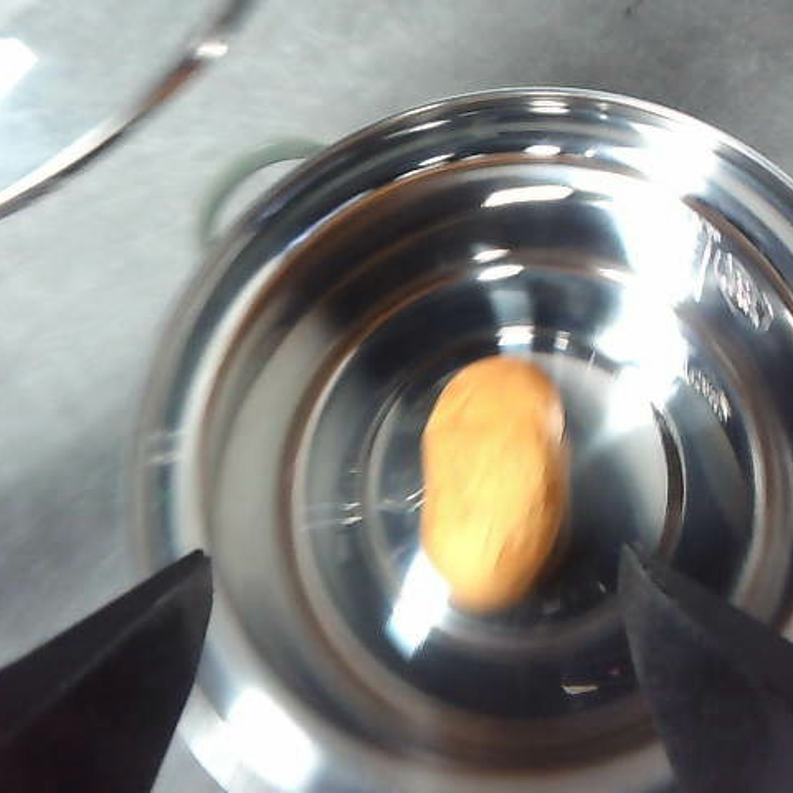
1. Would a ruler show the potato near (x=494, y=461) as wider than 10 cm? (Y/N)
N
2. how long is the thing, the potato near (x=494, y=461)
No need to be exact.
It comes to about 9 cm.
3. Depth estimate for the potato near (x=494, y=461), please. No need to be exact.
Somewhere near 26 cm.
